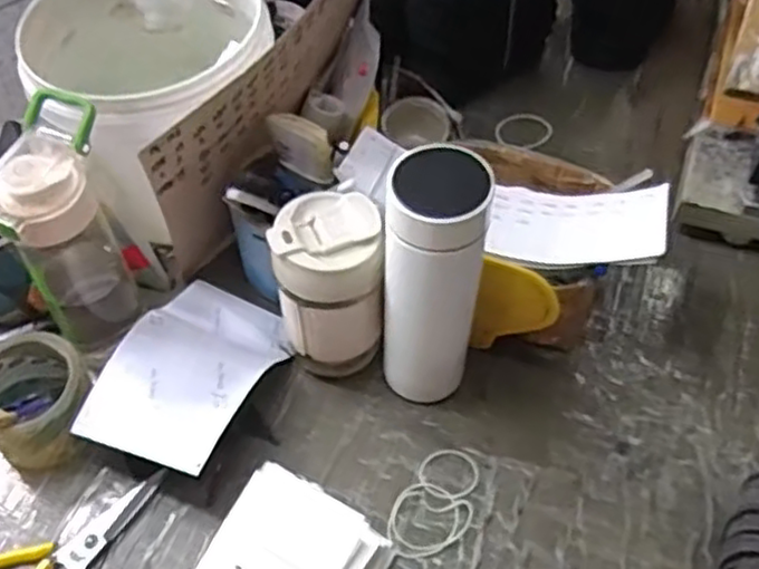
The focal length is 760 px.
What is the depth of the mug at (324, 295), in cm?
59.8
